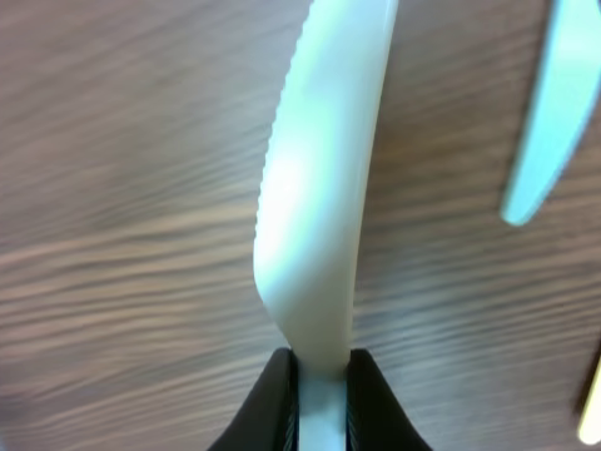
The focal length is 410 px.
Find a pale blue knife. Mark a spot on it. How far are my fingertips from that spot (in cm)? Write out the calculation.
Where the fingertips would meet: at (318, 373), depth: about 9.5 cm
Pale blue knife: at (577, 48), depth: about 13.7 cm
Ahead = object depth - fingertip depth = 13.7 - 9.5 = 4.2 cm
Right of the fingertips: about 8.8 cm
Down from the fingertips: about -9.5 cm
Total distance = sqrt(ahead^2 + right^2 + down^2) = sqrt(4.2^2 + 8.8^2 + (-9.5)^2) = 13.6 cm
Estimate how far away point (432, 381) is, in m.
0.189
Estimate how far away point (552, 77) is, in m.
0.142
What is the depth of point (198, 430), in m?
0.212
